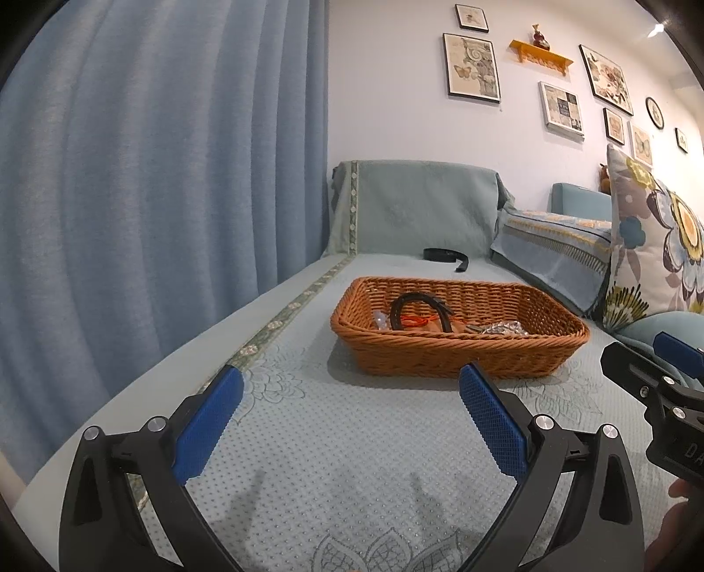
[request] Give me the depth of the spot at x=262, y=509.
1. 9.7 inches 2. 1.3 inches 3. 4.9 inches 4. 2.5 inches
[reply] 3. 4.9 inches
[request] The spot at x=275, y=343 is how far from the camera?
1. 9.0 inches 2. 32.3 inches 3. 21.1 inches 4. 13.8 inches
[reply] 4. 13.8 inches
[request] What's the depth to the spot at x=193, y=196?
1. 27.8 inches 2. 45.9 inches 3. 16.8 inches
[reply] 3. 16.8 inches
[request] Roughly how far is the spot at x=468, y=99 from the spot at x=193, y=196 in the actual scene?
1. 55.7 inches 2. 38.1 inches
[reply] 1. 55.7 inches
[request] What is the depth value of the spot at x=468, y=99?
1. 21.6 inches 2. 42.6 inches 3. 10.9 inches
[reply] 2. 42.6 inches
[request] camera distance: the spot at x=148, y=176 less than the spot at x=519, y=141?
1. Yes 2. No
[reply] 1. Yes
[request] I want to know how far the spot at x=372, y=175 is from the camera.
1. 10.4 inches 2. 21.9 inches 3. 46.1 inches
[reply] 3. 46.1 inches
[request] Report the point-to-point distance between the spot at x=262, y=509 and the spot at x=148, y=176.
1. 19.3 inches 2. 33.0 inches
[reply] 1. 19.3 inches
